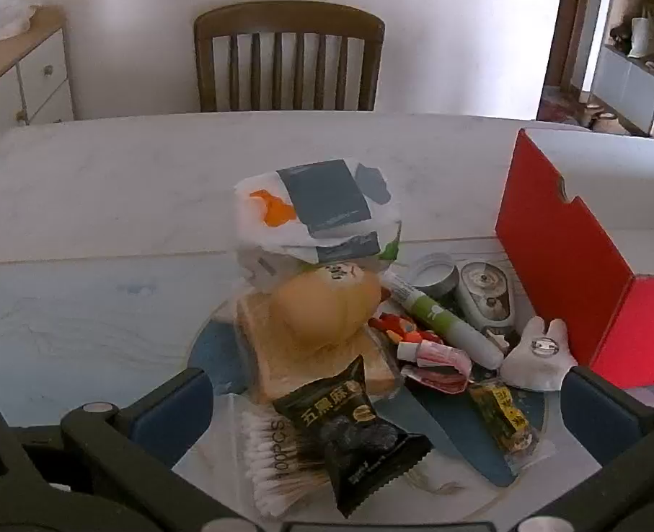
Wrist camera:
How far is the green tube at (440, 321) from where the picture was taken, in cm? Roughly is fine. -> roughly 39 centimeters
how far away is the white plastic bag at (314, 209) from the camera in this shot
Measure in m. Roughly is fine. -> roughly 0.35 meters
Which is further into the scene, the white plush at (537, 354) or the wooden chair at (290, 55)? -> the wooden chair
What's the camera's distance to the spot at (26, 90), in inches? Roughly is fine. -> roughly 38 inches
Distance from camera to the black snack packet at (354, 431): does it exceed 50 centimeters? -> no
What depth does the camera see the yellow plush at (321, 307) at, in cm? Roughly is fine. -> roughly 32 centimeters
